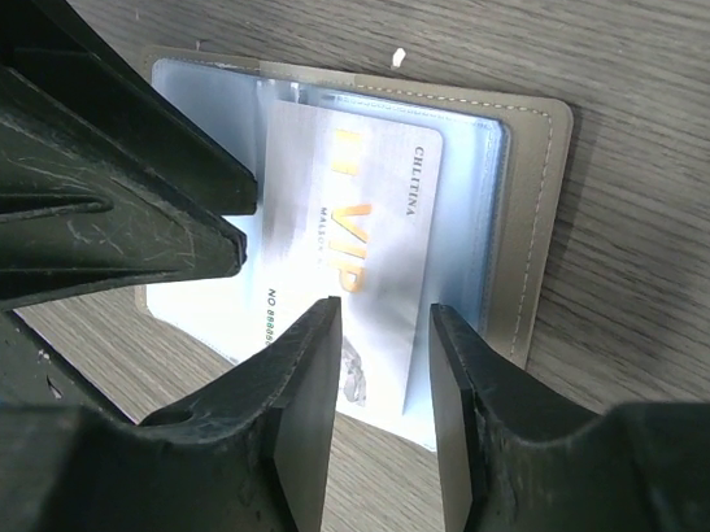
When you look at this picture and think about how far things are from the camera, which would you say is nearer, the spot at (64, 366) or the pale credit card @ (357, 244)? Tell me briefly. The pale credit card @ (357, 244) is nearer.
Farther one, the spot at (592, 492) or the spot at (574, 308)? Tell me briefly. The spot at (574, 308) is more distant.
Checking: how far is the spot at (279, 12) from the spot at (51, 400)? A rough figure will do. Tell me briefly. Best guess: 25 centimeters.
